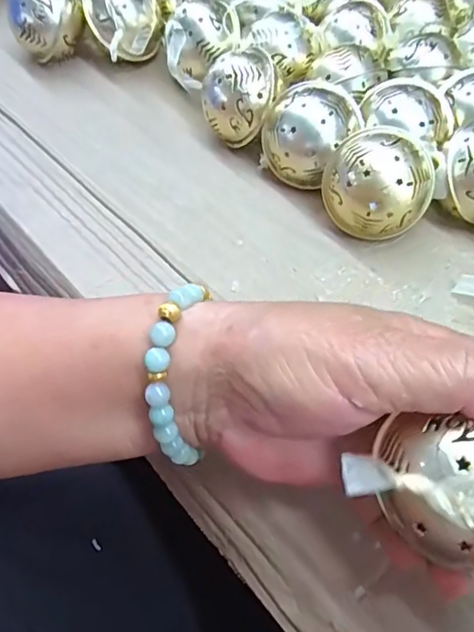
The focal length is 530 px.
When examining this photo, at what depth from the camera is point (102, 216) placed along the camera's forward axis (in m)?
0.329

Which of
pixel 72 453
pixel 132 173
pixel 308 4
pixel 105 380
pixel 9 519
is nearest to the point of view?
pixel 105 380

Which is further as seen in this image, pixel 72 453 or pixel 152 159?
pixel 152 159

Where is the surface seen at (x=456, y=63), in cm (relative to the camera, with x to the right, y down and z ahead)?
(14.7, -16.9, 36.3)

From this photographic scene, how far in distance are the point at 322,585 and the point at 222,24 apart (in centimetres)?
34.9

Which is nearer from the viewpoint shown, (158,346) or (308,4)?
(158,346)

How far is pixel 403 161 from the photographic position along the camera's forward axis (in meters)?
0.289

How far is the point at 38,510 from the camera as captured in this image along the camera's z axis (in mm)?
323

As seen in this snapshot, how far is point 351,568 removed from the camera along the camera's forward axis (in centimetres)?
22.0

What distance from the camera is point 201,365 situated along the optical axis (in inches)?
7.37

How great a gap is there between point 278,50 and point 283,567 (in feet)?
1.053

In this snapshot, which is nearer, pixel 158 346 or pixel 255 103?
pixel 158 346

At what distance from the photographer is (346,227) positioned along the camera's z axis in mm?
320

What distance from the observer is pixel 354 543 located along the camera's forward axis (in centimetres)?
22.4

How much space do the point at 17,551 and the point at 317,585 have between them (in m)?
0.188

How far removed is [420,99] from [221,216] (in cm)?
13.7

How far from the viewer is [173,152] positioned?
0.366 m

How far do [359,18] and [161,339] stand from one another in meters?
0.304

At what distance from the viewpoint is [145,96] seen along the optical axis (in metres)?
0.406

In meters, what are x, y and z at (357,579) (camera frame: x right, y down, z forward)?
(0.050, 0.110, 0.218)

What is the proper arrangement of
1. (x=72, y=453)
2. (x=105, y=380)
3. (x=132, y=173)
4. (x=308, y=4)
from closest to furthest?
1. (x=105, y=380)
2. (x=72, y=453)
3. (x=132, y=173)
4. (x=308, y=4)

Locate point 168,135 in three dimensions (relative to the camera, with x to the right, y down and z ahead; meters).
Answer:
(-0.047, -0.124, 0.374)

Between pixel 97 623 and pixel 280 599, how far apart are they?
0.156 metres
